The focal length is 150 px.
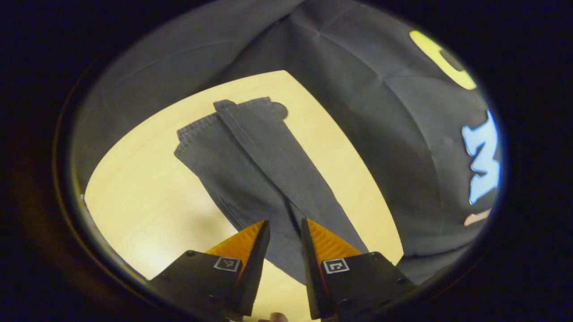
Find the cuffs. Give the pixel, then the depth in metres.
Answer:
(224, 116), 0.290 metres

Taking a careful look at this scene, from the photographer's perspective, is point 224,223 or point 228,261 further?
point 224,223

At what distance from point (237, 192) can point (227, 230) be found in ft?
0.318

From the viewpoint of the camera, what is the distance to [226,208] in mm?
256

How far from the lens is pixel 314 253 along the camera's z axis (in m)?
0.079

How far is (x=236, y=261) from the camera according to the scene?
0.063 metres

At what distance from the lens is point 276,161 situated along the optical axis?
310 millimetres

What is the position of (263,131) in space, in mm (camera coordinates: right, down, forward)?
(-52, -86, 322)

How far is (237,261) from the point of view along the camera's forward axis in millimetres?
62

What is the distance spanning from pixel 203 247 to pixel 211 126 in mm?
306

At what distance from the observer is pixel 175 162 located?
23.8 cm

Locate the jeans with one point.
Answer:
(250, 165)

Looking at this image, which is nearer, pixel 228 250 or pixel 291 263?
pixel 228 250

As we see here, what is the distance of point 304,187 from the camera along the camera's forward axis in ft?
1.053

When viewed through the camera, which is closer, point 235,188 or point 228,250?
point 228,250

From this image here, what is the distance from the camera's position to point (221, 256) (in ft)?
0.234

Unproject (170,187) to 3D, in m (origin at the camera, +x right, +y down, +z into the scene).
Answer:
(-0.239, 0.054, 0.222)

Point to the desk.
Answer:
[147,214]

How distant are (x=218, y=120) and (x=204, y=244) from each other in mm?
319

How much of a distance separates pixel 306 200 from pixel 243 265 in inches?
10.24
